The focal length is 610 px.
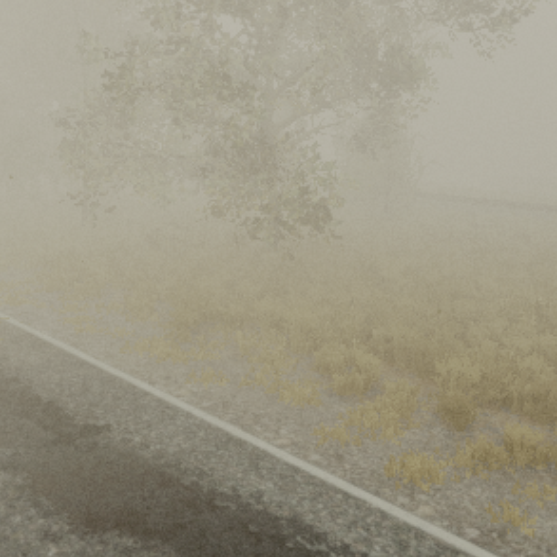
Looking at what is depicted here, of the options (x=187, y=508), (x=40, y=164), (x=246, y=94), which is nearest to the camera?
(x=187, y=508)

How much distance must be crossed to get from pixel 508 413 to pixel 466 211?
2400 cm

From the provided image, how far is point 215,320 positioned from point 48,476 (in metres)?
6.24

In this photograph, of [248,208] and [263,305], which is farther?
[248,208]

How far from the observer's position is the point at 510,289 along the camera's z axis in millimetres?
13420

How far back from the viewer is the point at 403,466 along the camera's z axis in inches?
288

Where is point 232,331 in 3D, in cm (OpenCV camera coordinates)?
(-84, 94, 1207)

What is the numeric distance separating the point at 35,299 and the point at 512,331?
33.0 feet

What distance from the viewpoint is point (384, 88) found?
17.2 m

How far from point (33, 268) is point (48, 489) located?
11.4 metres

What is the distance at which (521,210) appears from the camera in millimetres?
30592

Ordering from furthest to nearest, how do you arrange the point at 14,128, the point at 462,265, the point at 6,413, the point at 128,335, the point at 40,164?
the point at 40,164, the point at 14,128, the point at 462,265, the point at 128,335, the point at 6,413

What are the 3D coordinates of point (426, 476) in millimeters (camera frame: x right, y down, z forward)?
(1687, 2157, 7075)

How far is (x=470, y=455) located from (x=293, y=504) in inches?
99.1

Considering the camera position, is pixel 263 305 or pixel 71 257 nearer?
pixel 263 305

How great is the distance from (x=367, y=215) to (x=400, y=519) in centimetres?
2254

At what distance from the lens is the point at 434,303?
13170 mm

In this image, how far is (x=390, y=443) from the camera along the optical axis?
793 centimetres

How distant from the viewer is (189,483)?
660 centimetres

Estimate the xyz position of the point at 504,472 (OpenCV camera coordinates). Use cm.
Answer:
(267, 221, 732)

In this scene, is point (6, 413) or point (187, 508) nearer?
point (187, 508)

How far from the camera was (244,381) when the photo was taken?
9539mm

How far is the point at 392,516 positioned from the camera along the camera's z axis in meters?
6.21
